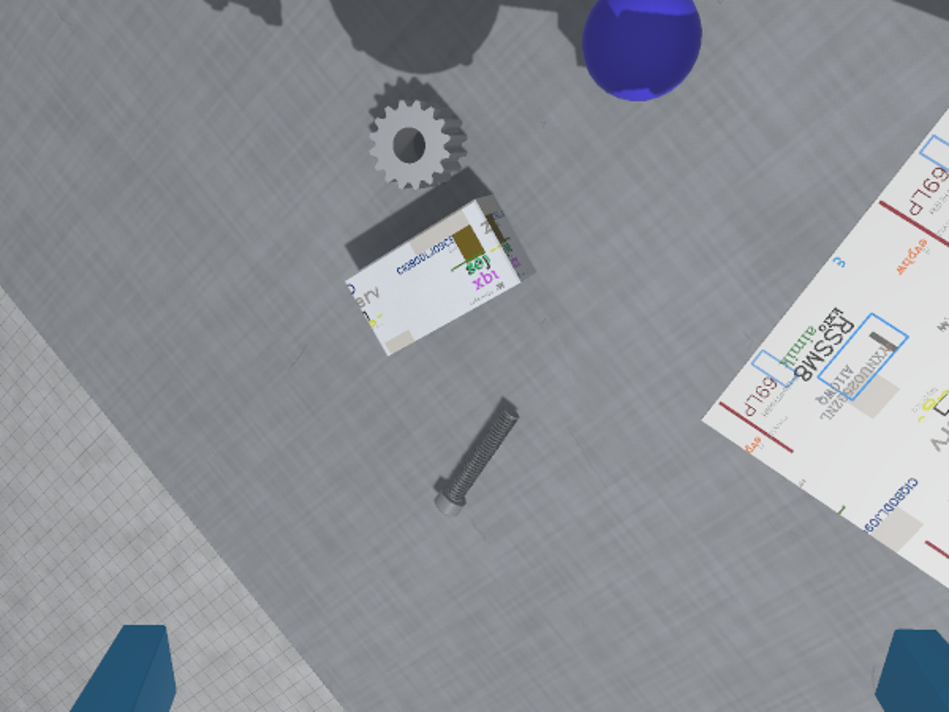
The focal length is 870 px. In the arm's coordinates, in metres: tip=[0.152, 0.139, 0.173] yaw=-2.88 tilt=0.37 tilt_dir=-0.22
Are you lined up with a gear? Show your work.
Gear: at (402, 147)
Where the gripper would land: (672, 316)
Error right in the image ≈ -0.107 m
Error up in the image ≈ 0.061 m
Image right, in the arm's axes = (cos(yaw), sin(yaw)) = (cos(-2.88), sin(-2.88)) = (-0.966, -0.259)
Image up, in the arm's axes = (-sin(yaw), cos(yaw)) = (0.259, -0.966)
Move = error right · image right + error up · image up = -0.107 · (-0.966, -0.259) + 0.061 · (0.259, -0.966) = (0.119, -0.031) m
New position = tip + move = (0.152, 0.139) + (0.119, -0.031) = (0.271, 0.108) m
Distance to move = √(0.119² + (-0.031)²) = 0.123 m
Lined up (within 0.02 m)? 0.123 ≥ 0.02, so no
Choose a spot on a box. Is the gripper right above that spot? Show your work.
Box: at (440, 274)
Where the gripper would land: (672, 316)
Error right in the image ≈ -0.086 m
Error up in the image ≈ 0.015 m
Image right, in the arm's axes = (cos(yaw), sin(yaw)) = (cos(-2.88), sin(-2.88)) = (-0.966, -0.259)
Image up, in the arm's axes = (-sin(yaw), cos(yaw)) = (0.259, -0.966)
Move = error right · image right + error up · image up = -0.086 · (-0.966, -0.259) + 0.015 · (0.259, -0.966) = (0.087, 0.008) m
New position = tip + move = (0.152, 0.139) + (0.087, 0.008) = (0.239, 0.147) m
Distance to move = √(0.087² + 0.008²) = 0.087 m
Lined up (within 0.02 m)? 0.087 ≥ 0.02, so no
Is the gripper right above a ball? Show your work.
Ball: at (641, 46)
Where the gripper would land: (672, 316)
Error right in the image ≈ -0.015 m
Error up in the image ≈ 0.094 m
Image right, in the arm's axes = (cos(yaw), sin(yaw)) = (cos(-2.88), sin(-2.88)) = (-0.966, -0.259)
Image up, in the arm's axes = (-sin(yaw), cos(yaw)) = (0.259, -0.966)
Move = error right · image right + error up · image up = -0.015 · (-0.966, -0.259) + 0.094 · (0.259, -0.966) = (0.039, -0.087) m
New position = tip + move = (0.152, 0.139) + (0.039, -0.087) = (0.191, 0.052) m
Distance to move = √(0.039² + (-0.087)²) = 0.095 m
Lined up (within 0.02 m)? 0.095 ≥ 0.02, so no
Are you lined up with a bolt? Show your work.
Bolt: at (476, 462)
Where the gripper would land: (672, 316)
Error right in the image ≈ -0.074 m
Error up in the image ≈ -0.067 m
Image right, in the arm's axes = (cos(yaw), sin(yaw)) = (cos(-2.88), sin(-2.88)) = (-0.966, -0.259)
Image up, in the arm's axes = (-sin(yaw), cos(yaw)) = (0.259, -0.966)
Move = error right · image right + error up · image up = -0.074 · (-0.966, -0.259) + (-0.067) · (0.259, -0.966) = (0.054, 0.084) m
New position = tip + move = (0.152, 0.139) + (0.054, 0.084) = (0.206, 0.223) m
Distance to move = √(0.054² + 0.084²) = 0.100 m
Lined up (within 0.02 m)? 0.100 ≥ 0.02, so no
